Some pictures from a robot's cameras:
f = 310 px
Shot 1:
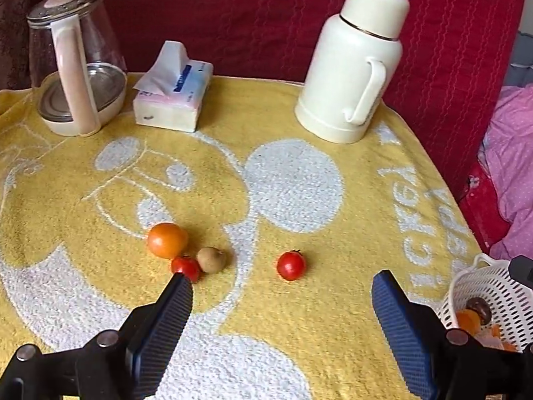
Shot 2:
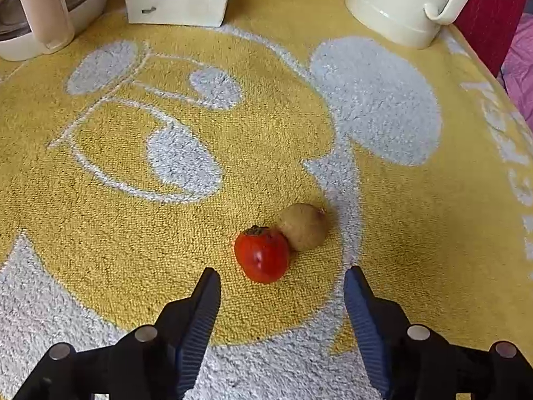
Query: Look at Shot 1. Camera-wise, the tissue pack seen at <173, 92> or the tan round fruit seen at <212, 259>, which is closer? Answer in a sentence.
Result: Looking at the tissue pack seen at <173, 92> and the tan round fruit seen at <212, 259>, the camera sits closer to the tan round fruit.
